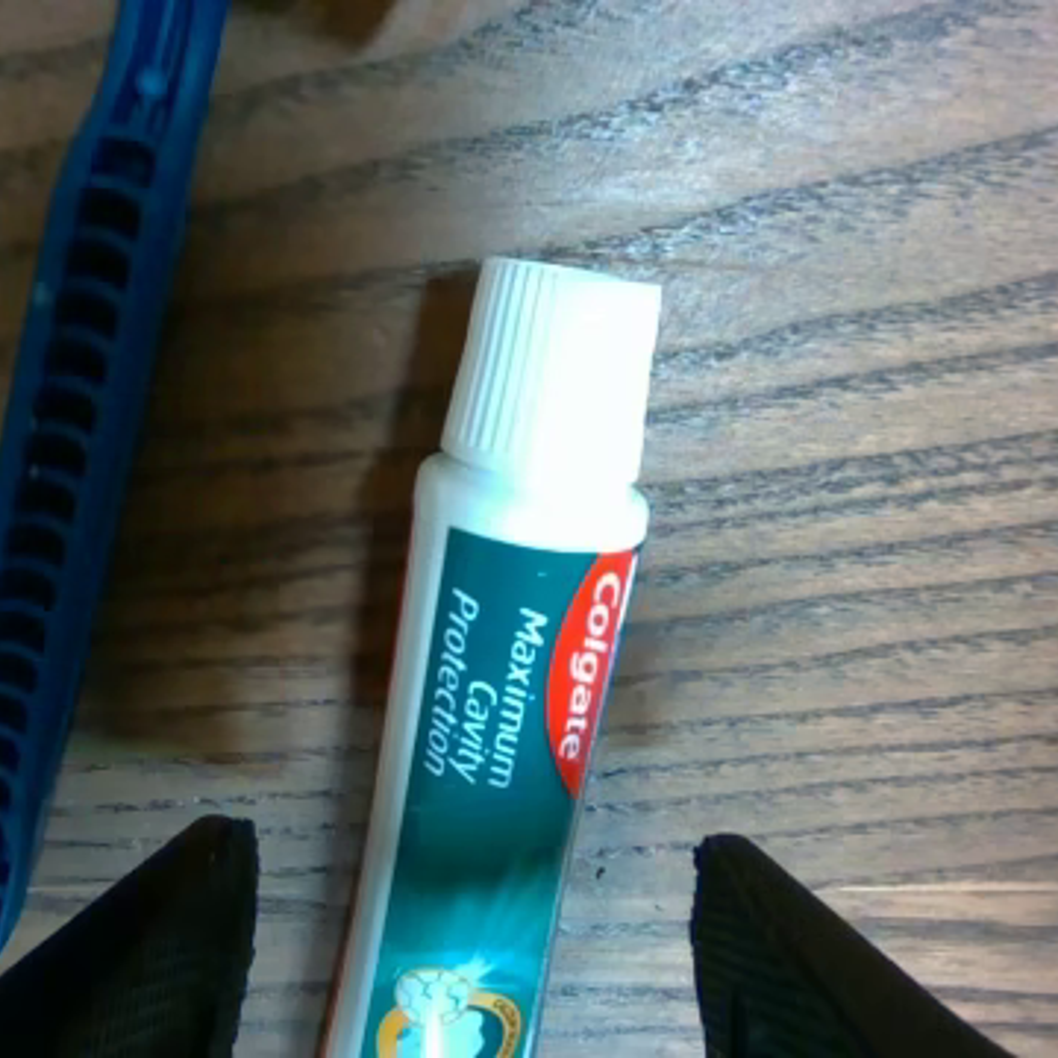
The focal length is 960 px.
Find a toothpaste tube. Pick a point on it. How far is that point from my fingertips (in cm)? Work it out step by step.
Where the fingertips would meet: at (463, 870), depth ≈ 9.5 cm
Toothpaste tube: at (512, 648), depth ≈ 8.5 cm
Forward = object depth - fingertip depth = 8.5 - 9.5 = -1.0 cm
Right of the fingertips ≈ 0.5 cm
Down from the fingertips ≈ -2.3 cm
Straight-line distance = sqrt(forward^2 + right^2 + down^2) = sqrt((-1.0)^2 + 0.5^2 + (-2.3)^2) = 2.6 cm
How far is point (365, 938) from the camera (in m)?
0.10
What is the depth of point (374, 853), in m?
0.09
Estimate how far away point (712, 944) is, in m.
0.09
